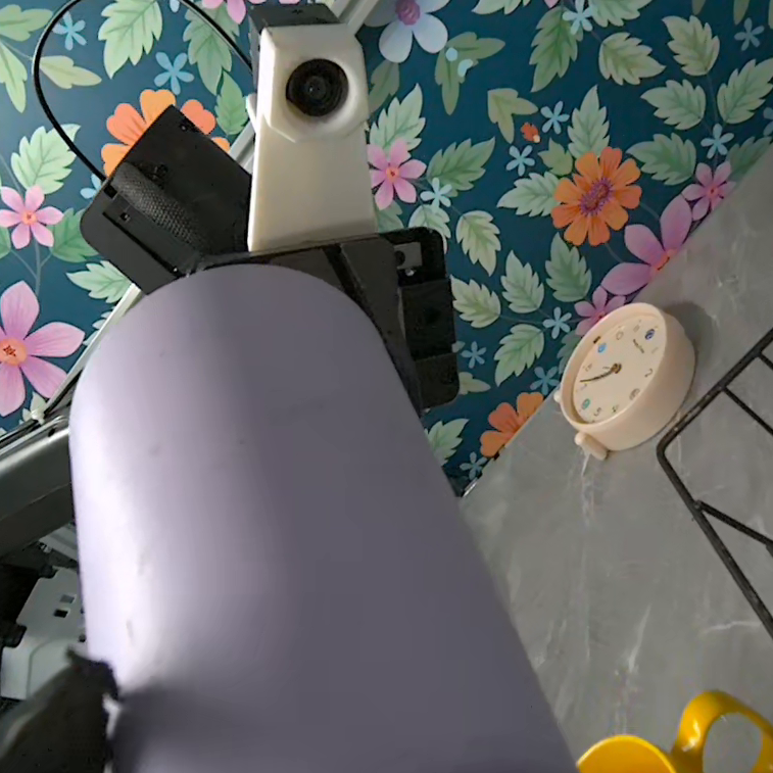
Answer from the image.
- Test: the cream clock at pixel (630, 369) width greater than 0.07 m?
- Yep
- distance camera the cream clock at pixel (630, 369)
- Approximately 23.8 in.
